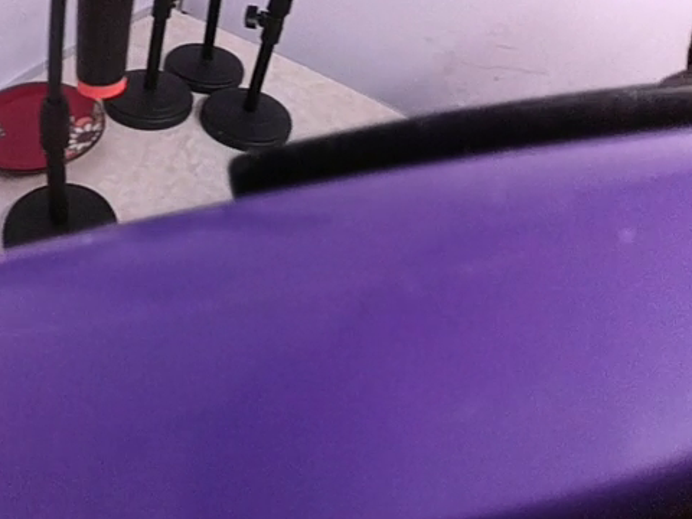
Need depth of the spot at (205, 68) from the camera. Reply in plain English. Around 62.8 centimetres.
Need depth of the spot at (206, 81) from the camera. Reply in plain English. Around 61.3 centimetres.
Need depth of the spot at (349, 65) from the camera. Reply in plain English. Around 81.1 centimetres.
